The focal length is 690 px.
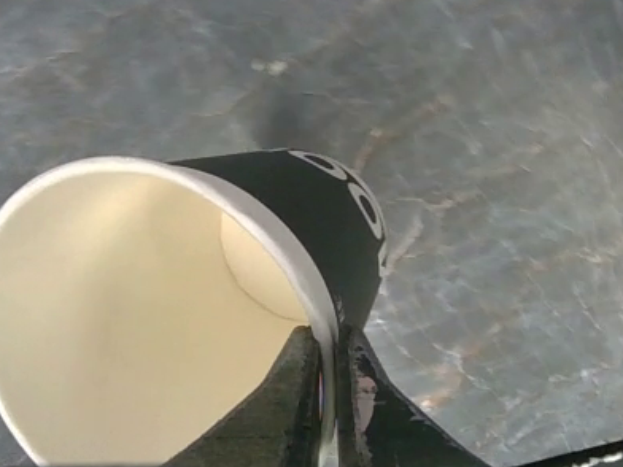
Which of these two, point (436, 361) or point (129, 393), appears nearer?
point (129, 393)

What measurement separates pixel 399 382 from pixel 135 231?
6.64 inches

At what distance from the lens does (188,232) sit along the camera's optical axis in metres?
0.211

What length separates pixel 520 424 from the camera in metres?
0.313

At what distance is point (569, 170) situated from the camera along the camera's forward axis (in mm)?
283

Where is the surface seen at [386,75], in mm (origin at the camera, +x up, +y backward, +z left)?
(65, -284, -31)

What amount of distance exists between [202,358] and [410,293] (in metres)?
0.125

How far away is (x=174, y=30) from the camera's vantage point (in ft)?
0.956

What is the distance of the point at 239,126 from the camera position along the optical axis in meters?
0.297

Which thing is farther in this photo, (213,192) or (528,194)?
(528,194)

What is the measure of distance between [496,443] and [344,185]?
18.2cm

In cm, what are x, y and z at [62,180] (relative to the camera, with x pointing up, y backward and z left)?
(1.1, -14.1, 5.0)

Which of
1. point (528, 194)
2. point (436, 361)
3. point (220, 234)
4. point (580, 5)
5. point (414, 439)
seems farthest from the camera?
point (436, 361)

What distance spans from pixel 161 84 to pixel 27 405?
16.9 cm

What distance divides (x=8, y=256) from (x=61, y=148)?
0.551ft

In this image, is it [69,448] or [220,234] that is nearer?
[69,448]

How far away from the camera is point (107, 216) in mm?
175

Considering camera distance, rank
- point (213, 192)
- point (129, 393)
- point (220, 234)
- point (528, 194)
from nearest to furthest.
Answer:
point (213, 192) → point (129, 393) → point (220, 234) → point (528, 194)

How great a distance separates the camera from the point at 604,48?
270 millimetres

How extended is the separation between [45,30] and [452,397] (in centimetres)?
24.2

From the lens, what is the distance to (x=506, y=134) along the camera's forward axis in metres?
0.283

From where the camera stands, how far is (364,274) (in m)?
0.180

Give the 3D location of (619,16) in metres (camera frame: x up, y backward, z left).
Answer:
(0.085, -0.266, -0.120)
